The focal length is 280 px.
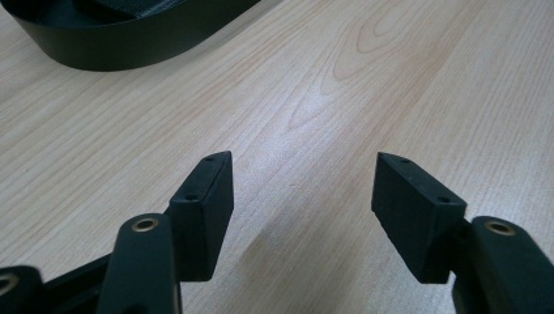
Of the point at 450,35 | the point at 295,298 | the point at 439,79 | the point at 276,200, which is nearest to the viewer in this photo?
the point at 295,298

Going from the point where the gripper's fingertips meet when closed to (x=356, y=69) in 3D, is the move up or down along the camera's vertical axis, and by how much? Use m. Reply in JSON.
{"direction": "up", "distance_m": 0.060}

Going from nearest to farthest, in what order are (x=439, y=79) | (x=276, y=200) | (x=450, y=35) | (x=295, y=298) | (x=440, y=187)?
(x=440, y=187)
(x=295, y=298)
(x=276, y=200)
(x=439, y=79)
(x=450, y=35)

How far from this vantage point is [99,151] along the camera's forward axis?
5.86 inches

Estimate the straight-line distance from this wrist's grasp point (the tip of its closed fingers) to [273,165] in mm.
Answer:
30

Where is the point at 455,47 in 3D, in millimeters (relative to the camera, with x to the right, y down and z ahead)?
(115, -70, 180)

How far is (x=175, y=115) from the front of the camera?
16.0 centimetres

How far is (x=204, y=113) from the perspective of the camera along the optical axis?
0.160m

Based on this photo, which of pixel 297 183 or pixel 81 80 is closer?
pixel 297 183

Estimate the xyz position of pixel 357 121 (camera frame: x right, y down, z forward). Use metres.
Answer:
(0.044, -0.019, 0.153)

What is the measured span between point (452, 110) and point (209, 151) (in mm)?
133

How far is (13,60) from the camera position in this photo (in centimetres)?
19.3

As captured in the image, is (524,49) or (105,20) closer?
(524,49)

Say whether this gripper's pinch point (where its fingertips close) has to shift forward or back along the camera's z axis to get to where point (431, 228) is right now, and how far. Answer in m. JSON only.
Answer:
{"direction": "back", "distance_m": 0.044}

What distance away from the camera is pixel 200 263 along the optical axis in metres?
0.073

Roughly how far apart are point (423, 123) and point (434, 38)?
76 millimetres

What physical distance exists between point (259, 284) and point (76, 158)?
0.378ft

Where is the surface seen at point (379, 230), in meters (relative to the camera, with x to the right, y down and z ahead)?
(0.044, 0.032, 0.120)

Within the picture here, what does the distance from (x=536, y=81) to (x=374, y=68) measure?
0.091 meters

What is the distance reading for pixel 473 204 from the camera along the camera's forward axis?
4.90 inches

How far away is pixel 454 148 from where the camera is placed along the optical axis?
0.462ft

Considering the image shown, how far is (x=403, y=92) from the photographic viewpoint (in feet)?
0.532

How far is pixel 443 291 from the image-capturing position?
0.349 ft

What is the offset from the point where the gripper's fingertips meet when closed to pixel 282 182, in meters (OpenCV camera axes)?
(-0.007, 0.006, 0.022)

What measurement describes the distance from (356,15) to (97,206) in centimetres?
20.4

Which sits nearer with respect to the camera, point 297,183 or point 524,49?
point 297,183

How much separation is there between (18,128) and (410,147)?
0.705 feet
